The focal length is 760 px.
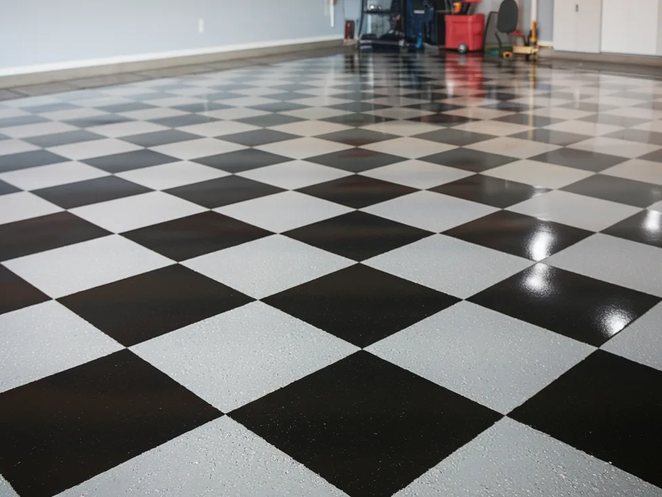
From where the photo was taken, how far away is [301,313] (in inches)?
78.8

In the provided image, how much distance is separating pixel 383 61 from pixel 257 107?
3.13 metres

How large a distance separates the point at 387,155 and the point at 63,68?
178 inches

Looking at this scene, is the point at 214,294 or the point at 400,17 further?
the point at 400,17

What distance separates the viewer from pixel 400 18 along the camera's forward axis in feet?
31.5

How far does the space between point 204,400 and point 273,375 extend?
0.17 metres

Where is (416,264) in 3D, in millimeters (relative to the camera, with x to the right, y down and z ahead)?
(262, 48, 2326)

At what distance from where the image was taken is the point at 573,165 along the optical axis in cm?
350

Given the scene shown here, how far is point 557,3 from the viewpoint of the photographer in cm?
814

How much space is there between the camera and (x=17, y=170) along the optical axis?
12.1 feet

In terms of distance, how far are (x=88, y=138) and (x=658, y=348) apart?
3.51 metres

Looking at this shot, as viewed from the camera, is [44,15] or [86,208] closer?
[86,208]

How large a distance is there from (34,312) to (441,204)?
1531 millimetres

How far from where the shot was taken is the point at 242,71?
7.51 meters

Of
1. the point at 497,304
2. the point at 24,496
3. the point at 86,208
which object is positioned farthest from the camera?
the point at 86,208

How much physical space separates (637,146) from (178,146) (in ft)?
7.86

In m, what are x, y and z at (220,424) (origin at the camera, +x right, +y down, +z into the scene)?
(-0.22, 0.35, 1.51)

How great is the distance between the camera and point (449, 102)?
17.6ft

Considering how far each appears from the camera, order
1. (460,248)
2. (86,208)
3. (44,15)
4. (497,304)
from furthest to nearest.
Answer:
1. (44,15)
2. (86,208)
3. (460,248)
4. (497,304)

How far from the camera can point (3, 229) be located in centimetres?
278

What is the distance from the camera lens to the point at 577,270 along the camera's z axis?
7.38ft

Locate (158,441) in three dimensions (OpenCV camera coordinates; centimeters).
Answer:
(-33, 37, 146)
